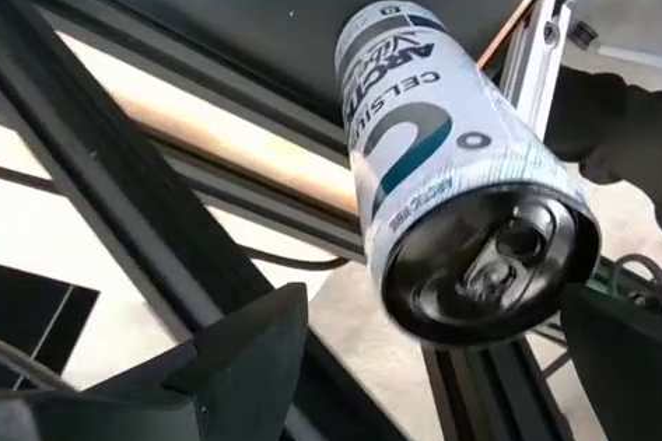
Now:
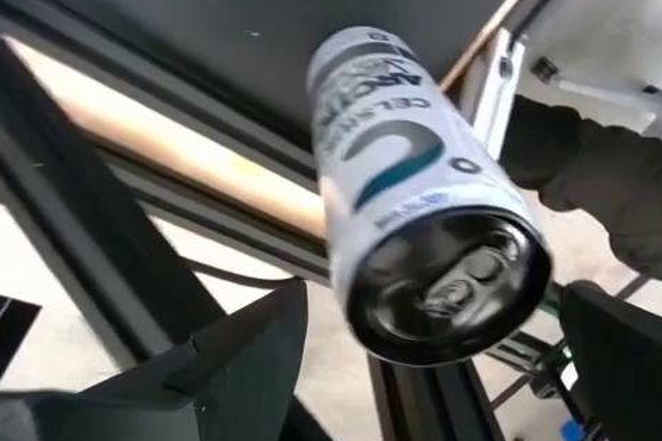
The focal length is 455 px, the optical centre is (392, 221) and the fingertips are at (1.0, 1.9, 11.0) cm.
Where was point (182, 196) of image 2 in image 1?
[232, 183]
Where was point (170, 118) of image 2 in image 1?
[213, 104]
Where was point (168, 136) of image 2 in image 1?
[214, 124]
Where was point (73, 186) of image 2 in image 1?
[133, 175]
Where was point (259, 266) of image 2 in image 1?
[306, 249]
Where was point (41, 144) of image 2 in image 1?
[97, 135]
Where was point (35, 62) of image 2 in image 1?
[86, 55]
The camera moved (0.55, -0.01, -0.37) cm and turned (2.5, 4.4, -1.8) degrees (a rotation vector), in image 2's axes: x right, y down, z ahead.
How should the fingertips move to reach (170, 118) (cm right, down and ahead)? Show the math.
Same point in image 1: (213, 104)
Lens distortion: small
Corrected for the turn = (213, 104) rotated by (-2.5, -4.4, 1.8) degrees = (177, 115)
Disparity in x = 177 - 170 = 7 px, too small to triangulate
Depth: about 21.7 cm
Right of the camera = (x - centre x) * depth / focal length = (170 - 392) * 21.7 / 455 = -10.6 cm
Down from the camera = (y - centre y) * depth / focal length = (118 - 221) * 21.7 / 455 = -4.9 cm
From the fingertips = (right, down, depth) - fingertips = (-10.6, -4.9, 21.7) - (1.0, 1.9, 11.0) = (-11.6, -6.8, 10.7) cm
Between the fingers? no
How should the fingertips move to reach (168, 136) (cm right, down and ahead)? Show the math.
Same point in image 1: (214, 124)
Lens distortion: small
Corrected for the turn = (214, 124) rotated by (-2.5, -4.4, 1.8) degrees = (177, 135)
Disparity in x = 177 - 168 = 9 px, too small to triangulate
Depth: about 22.9 cm
Right of the camera = (x - centre x) * depth / focal length = (168 - 392) * 22.9 / 455 = -11.3 cm
Down from the camera = (y - centre y) * depth / focal length = (136 - 221) * 22.9 / 455 = -4.3 cm
From the fingertips = (right, down, depth) - fingertips = (-11.3, -4.3, 22.9) - (1.0, 1.9, 11.0) = (-12.3, -6.2, 11.9) cm
Between the fingers? no
